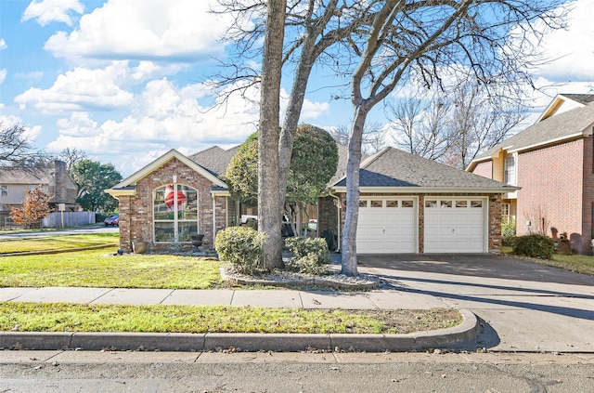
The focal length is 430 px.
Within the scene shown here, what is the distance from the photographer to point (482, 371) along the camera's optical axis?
208 inches

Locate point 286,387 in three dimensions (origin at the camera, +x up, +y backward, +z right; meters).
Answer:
(-2.05, -4.67, -0.11)

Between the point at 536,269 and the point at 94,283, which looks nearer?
the point at 94,283

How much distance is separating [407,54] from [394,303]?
7167 millimetres

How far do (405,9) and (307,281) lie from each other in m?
7.84

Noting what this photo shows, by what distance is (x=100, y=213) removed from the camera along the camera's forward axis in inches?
2274

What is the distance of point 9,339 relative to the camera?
19.2 feet

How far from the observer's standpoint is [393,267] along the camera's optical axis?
44.3 ft

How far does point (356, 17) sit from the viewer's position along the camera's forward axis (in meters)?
11.9

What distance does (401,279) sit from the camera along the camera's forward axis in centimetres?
1137

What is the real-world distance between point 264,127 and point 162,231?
27.0 feet

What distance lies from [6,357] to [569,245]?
2082cm

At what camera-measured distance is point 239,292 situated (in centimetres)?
890

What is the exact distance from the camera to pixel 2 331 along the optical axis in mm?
6039

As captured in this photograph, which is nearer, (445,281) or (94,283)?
(94,283)

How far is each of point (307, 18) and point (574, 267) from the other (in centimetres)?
1198

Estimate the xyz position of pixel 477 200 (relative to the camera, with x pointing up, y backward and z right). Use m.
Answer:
(-0.15, -17.02, 7.07)

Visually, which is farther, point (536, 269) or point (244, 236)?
point (536, 269)

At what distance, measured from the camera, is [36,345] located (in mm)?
5848

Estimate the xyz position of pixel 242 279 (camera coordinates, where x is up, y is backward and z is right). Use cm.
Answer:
(-186, -976, -122)

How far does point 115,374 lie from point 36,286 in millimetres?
5396

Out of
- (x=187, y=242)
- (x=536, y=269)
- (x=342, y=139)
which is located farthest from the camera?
(x=342, y=139)

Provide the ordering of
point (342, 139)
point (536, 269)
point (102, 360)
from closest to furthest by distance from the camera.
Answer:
point (102, 360) → point (536, 269) → point (342, 139)
